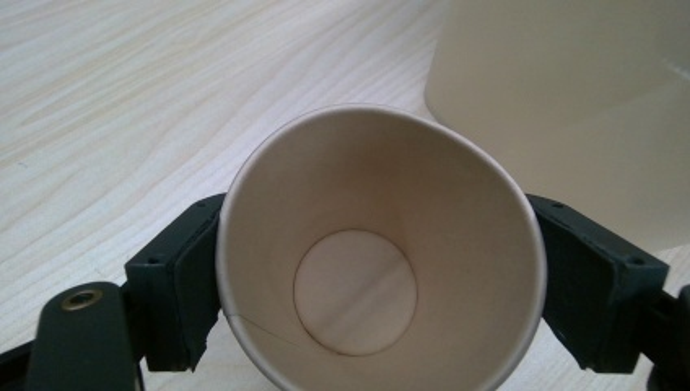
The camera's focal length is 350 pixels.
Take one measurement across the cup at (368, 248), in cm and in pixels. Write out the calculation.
True size ≈ 7.1 cm
Opposite edges: (217, 248), (542, 248)
Size in pixels = 542 - 217 = 325 px
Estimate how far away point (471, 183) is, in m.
0.09
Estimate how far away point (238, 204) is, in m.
0.08
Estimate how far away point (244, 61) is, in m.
0.22
